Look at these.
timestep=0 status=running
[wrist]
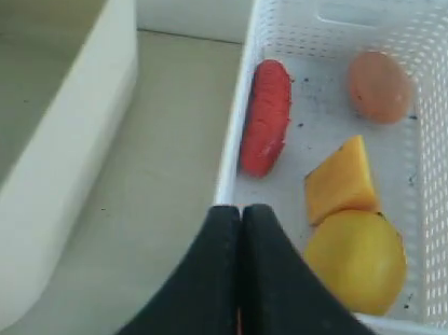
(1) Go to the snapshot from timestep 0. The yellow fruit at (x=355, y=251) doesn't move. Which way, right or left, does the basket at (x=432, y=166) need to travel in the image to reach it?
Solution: left
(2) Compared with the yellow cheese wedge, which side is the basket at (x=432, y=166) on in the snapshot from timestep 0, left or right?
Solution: right
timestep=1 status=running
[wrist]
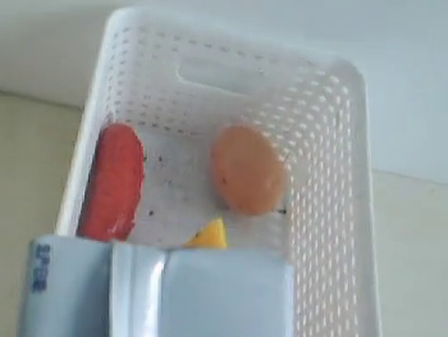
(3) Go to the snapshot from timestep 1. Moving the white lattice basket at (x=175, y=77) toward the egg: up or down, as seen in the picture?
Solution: down
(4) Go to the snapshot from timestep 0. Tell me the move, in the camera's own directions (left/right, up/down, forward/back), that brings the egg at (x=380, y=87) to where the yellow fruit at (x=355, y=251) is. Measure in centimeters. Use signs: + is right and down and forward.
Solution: [-3.7, 9.1, -8.7]
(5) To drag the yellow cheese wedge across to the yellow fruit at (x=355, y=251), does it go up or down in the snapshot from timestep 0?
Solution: down
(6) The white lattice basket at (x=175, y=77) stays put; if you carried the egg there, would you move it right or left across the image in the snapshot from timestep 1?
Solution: left
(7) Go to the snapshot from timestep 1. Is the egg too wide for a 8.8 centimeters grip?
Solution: Nope
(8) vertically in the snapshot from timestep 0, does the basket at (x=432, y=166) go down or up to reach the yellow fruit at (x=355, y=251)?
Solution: down
